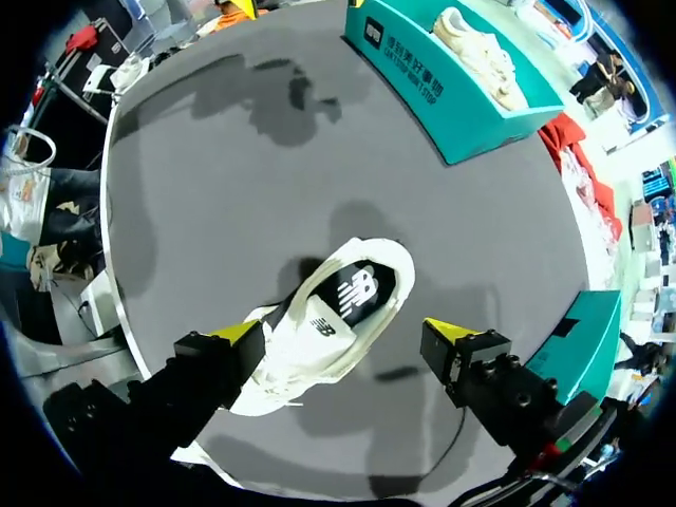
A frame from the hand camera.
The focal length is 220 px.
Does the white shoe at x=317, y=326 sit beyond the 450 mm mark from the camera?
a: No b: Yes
a
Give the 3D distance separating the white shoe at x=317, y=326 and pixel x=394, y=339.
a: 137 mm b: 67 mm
a
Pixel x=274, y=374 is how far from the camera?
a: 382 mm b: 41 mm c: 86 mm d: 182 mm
d
